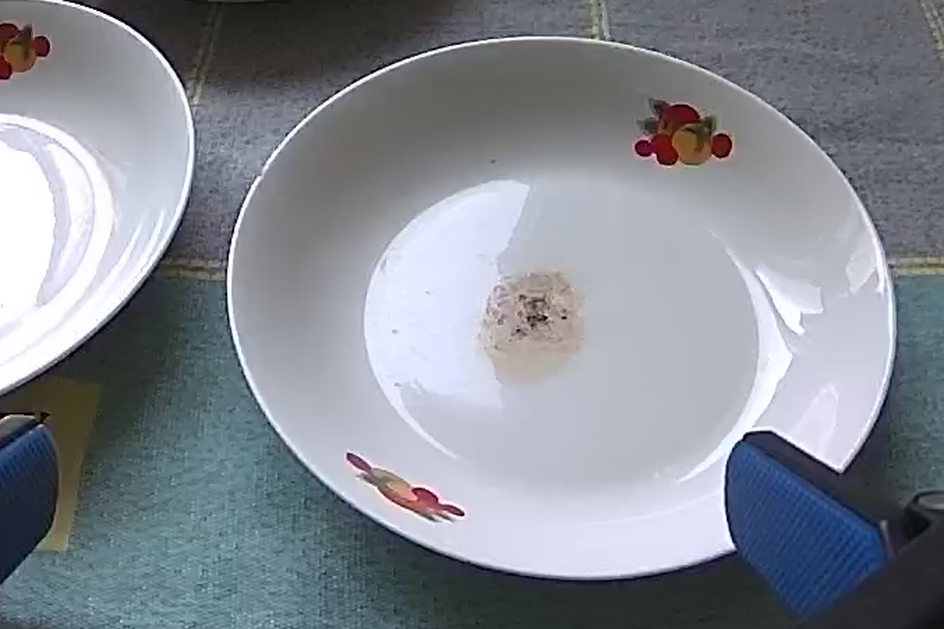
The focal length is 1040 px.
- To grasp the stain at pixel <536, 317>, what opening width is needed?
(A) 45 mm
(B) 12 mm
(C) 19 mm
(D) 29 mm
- D
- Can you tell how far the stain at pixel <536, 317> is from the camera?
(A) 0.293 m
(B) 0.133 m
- A
